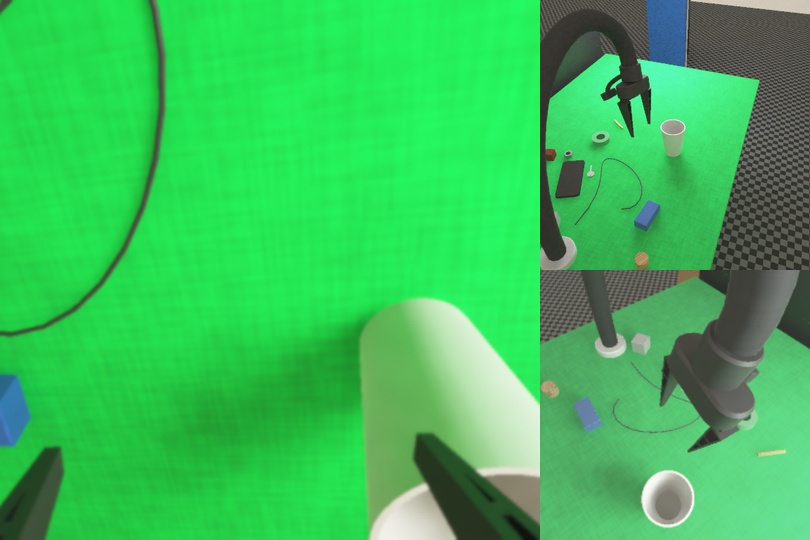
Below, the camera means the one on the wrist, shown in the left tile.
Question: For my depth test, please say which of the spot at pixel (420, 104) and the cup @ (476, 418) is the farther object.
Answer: That would be the spot at pixel (420, 104).

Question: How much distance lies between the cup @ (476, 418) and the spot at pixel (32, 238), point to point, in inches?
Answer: Roughly 8.6 in.

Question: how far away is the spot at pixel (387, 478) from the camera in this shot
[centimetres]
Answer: Its depth is about 18.0 cm.

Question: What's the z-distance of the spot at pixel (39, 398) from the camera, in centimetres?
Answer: Its depth is about 30.4 cm.

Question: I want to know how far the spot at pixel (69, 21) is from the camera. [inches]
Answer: The camera is 7.6 in from the spot at pixel (69, 21).

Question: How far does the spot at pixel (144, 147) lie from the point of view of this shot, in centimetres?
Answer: That's 22.0 cm.

